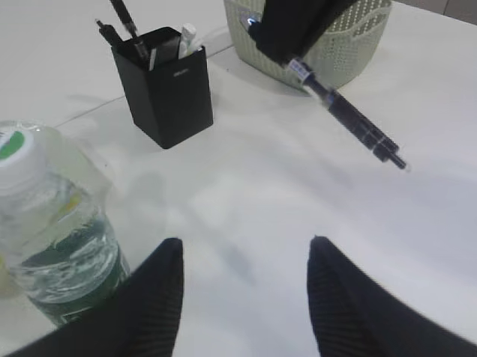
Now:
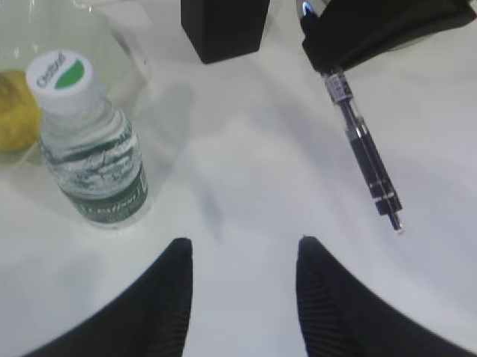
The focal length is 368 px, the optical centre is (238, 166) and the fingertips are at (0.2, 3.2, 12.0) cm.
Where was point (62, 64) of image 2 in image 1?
[0, 140]
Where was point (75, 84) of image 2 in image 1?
[16, 151]
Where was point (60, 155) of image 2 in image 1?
[20, 253]
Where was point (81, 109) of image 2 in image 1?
[30, 185]
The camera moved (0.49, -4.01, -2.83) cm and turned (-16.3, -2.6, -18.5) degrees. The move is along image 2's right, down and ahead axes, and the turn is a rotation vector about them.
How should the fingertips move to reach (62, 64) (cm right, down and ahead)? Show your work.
In image 1: (0, 140)
Lens distortion: small
Corrected for the turn = (0, 140) rotated by (16.3, 2.6, 18.5) degrees = (41, -45)
Parallax in y = -45 - 64 = -109 px
Pixels from centre = -45 - 166 = -211 px
Depth = (focal length × move down - pixels from centre × move ahead) / parallax = (368 × (-4.01) - (-211) × (-2.83)) / (-109) = (-1475.68 - 597.13) / (-109) = -2072.81 / (-109) = 19.0 cm
Right of the camera ≈ -9.0 cm
Down from the camera ≈ -5.2 cm
Offset = (right, down, depth) - fingertips = (-9.0, -5.2, 19.0) - (0.2, 3.2, 12.0) = (-9.2, -8.4, 7.0) cm
Is that point where the fingertips would close? no
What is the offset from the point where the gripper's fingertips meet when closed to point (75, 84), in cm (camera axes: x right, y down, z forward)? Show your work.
In image 1: (16, 151)
Lens distortion: small
Corrected for the turn = (16, 151) rotated by (16.3, 2.6, 18.5) degrees = (55, -28)
Parallax in y = -28 - 84 = -112 px
Pixels from centre = -28 - 166 = -194 px
Depth = (focal length × move down - pixels from centre × move ahead) / parallax = (368 × (-4.01) - (-194) × (-2.83)) / (-112) = (-1475.68 - 549.02) / (-112) = -2024.7 / (-112) = 18.1 cm
Right of the camera = (x - centre x) × depth / focal length = (75 - 238) × 18.1 / 368 = -8.0 cm
Down from the camera = (y - centre y) × depth / focal length = (84 - 166) × 18.1 / 368 = -4.0 cm
Offset = (right, down, depth) - fingertips = (-8.0, -4.0, 18.1) - (0.2, 3.2, 12.0) = (-8.2, -7.2, 6.1) cm
Is that point where the fingertips would close? no
